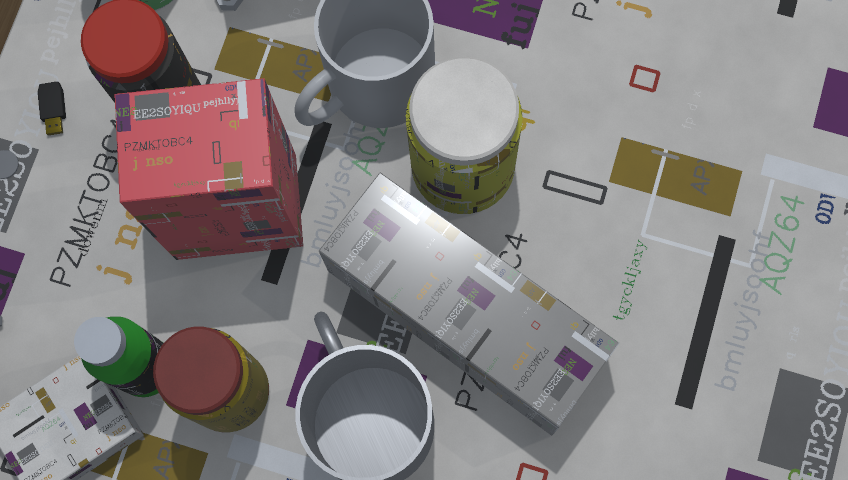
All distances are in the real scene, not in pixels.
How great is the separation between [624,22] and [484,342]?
292 millimetres

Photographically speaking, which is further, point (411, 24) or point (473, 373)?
point (411, 24)

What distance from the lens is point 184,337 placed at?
803mm

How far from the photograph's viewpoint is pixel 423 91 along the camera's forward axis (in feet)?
2.705

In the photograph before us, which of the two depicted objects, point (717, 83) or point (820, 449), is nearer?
point (820, 449)

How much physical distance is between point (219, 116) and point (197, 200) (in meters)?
0.055

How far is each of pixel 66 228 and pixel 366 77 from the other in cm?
26.5

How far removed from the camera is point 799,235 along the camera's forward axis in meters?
0.931

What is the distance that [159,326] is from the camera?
0.927 meters

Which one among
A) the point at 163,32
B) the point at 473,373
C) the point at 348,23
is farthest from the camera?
the point at 348,23

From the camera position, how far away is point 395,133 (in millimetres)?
957

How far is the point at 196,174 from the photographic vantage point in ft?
2.567

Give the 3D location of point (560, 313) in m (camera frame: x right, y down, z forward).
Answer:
(0.092, 0.050, 0.852)

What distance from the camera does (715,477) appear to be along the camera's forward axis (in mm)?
891

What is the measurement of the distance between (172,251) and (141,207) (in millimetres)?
120

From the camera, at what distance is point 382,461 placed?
0.895 metres

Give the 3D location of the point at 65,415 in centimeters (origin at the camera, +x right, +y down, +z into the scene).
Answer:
(-25.2, 12.3, 88.4)
